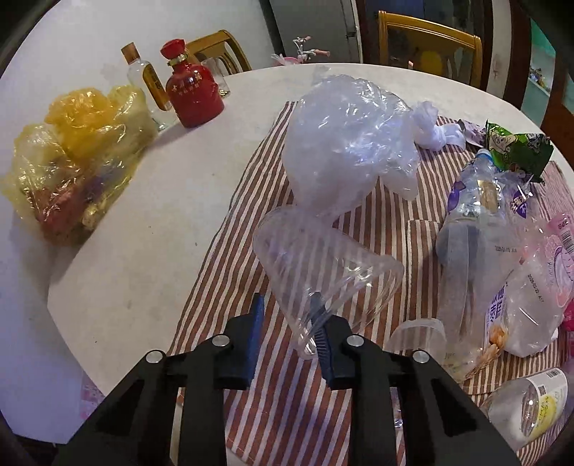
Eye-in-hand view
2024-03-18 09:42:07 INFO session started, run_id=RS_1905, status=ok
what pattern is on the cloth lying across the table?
striped
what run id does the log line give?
the run id is RS_1905.
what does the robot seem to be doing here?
picking up plastic trash
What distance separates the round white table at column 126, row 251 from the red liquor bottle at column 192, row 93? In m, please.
In the real scene, the round white table at column 126, row 251 and the red liquor bottle at column 192, row 93 are separated by 0.302 meters, point to point.
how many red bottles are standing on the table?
just one
